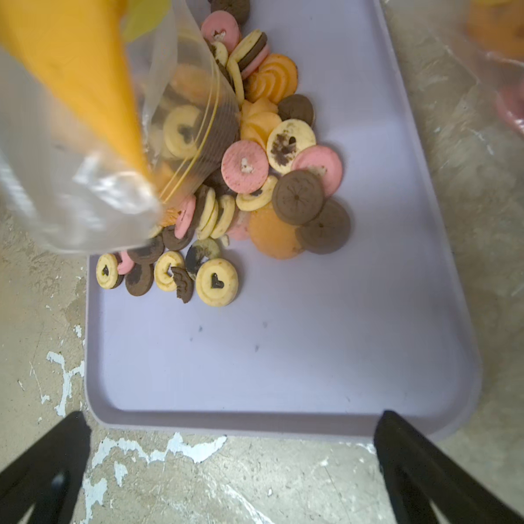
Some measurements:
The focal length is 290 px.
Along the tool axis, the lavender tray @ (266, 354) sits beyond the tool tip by 0.076m.
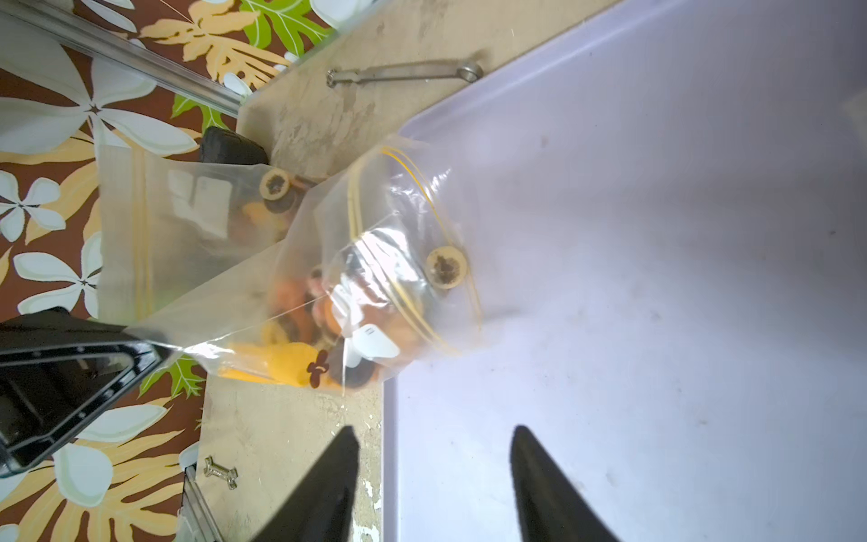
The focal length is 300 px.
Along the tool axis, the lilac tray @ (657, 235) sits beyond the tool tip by 0.084m.
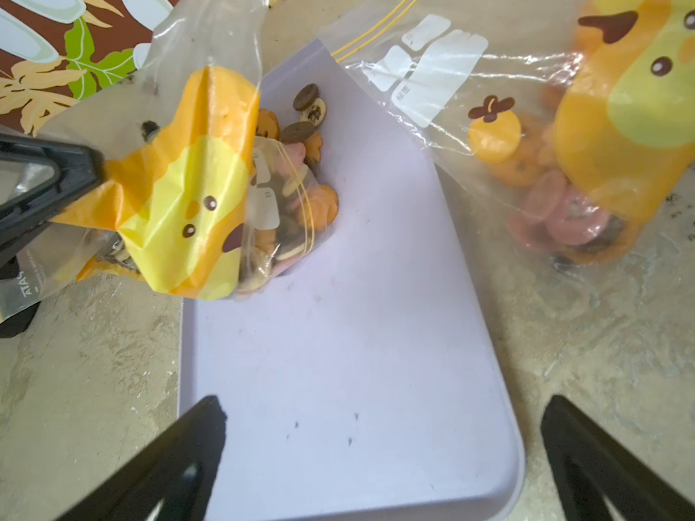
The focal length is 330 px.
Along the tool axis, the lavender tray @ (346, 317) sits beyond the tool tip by 0.125m.
